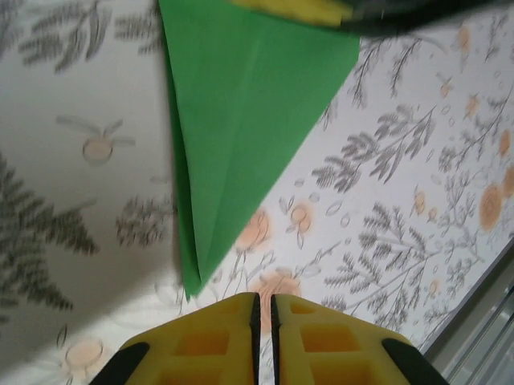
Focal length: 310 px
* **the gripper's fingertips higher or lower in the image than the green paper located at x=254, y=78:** lower
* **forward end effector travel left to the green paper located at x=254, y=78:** 6 cm
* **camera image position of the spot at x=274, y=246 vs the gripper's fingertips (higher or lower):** higher
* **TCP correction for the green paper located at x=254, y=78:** 0 cm to the left, then 6 cm up
